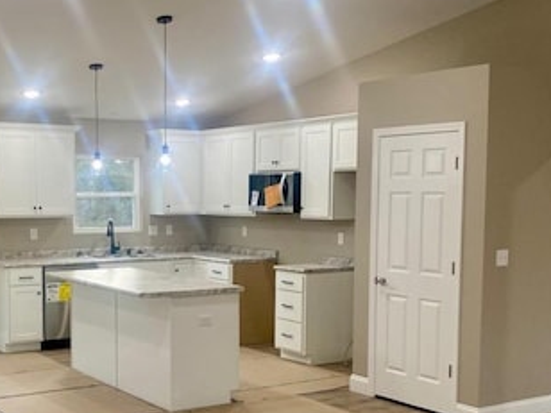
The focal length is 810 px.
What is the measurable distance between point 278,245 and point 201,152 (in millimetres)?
1520

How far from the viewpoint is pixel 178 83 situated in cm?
816

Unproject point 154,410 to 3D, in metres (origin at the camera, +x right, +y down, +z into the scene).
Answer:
(-0.86, 1.46, 5.60)

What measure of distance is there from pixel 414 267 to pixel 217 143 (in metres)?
3.83

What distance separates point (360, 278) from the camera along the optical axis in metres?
6.55

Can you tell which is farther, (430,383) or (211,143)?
(211,143)

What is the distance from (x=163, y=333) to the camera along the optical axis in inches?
221

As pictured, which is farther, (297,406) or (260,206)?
(260,206)

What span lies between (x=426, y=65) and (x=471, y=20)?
1.76 feet

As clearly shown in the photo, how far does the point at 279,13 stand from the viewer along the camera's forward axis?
6.49 meters

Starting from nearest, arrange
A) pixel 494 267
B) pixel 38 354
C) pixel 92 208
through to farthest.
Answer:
1. pixel 494 267
2. pixel 38 354
3. pixel 92 208

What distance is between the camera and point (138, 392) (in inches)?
233

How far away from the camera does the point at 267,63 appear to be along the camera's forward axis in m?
7.84

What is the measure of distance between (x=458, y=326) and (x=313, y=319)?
78.2 inches

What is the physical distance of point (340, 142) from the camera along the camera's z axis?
25.7ft

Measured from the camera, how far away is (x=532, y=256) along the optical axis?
5.95m

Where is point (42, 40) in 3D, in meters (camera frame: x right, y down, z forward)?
(-1.86, -1.33, 6.40)

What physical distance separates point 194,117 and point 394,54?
9.85 feet

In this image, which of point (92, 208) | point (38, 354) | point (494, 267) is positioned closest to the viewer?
point (494, 267)

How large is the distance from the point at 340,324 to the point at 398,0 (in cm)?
297

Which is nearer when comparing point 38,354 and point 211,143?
point 38,354

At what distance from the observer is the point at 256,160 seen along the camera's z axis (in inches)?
348

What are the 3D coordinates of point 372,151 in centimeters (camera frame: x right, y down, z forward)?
(74, -42, 641)
